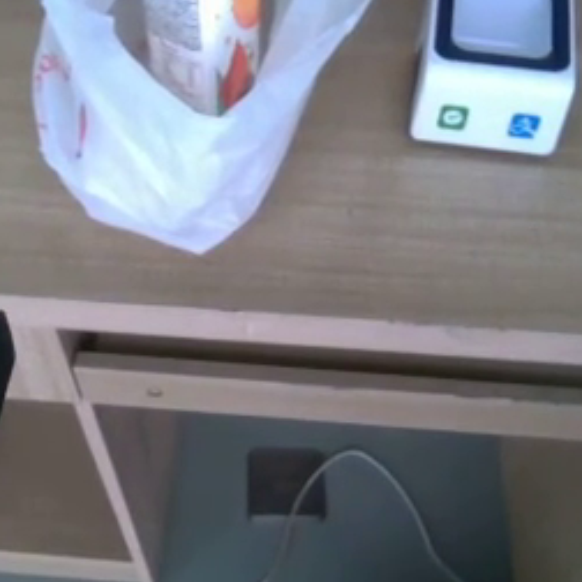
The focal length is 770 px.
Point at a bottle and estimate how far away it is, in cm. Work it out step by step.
Position in the image: (195, 31)
Edge pixels: (146, 25), (259, 25)
Apparent span = 259 - 146 = 113 px
Physical span ≈ 6.7 cm
Distance from the camera = focal length * physical span / apparent span = 770 * 6.7 / 113 = 45.7 cm
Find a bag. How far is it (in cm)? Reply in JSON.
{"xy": [165, 167], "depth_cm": 37.1}
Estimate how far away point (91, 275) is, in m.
0.446
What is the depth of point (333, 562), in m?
1.069
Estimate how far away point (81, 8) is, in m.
0.397
